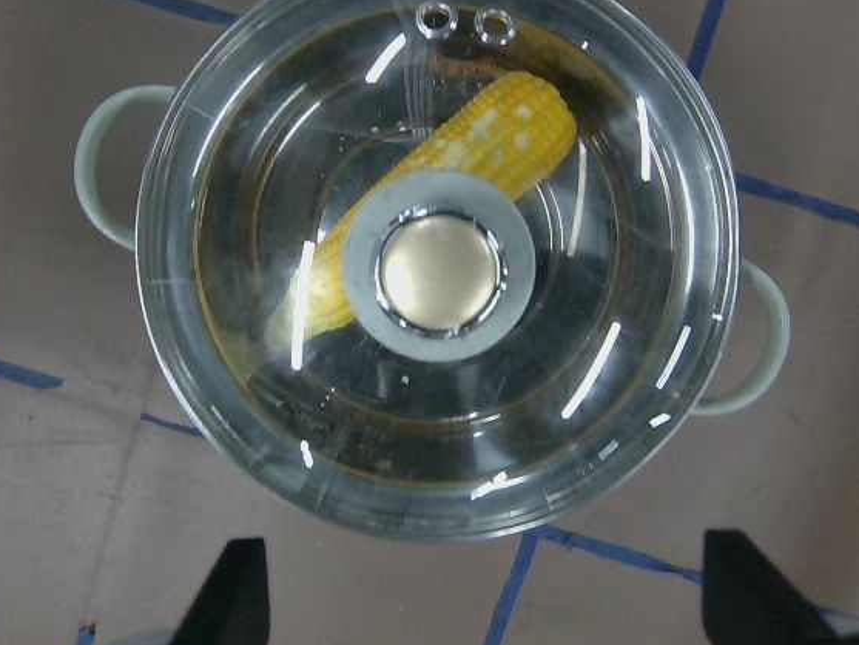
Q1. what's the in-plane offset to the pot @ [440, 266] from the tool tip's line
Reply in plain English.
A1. Just 0.008 metres to the left and 0.057 metres up.

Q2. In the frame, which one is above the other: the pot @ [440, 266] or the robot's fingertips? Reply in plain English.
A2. The pot @ [440, 266] appears above the robot's fingertips in the frame.

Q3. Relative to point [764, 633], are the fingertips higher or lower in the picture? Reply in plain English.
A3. The fingertips are higher in the picture.

